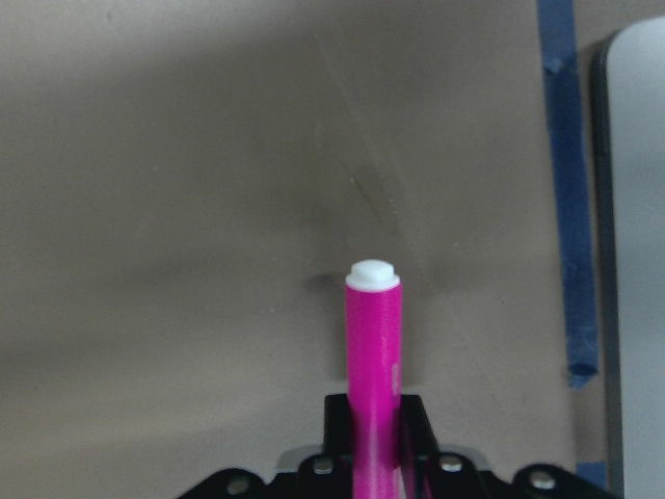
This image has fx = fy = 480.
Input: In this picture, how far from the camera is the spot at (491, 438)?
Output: About 6.5 in
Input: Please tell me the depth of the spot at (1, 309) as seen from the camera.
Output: About 6.5 in
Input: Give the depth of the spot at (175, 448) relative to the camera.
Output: About 6.8 in
